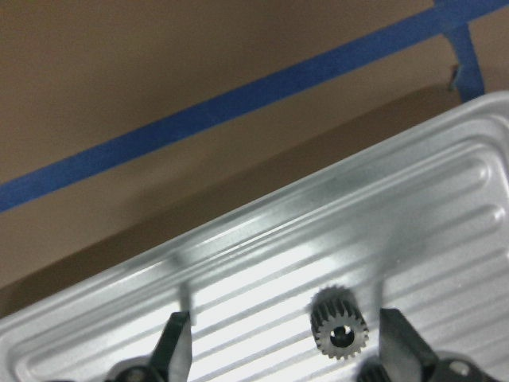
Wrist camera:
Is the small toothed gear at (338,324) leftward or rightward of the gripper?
Right
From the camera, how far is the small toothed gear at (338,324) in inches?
5.8 in
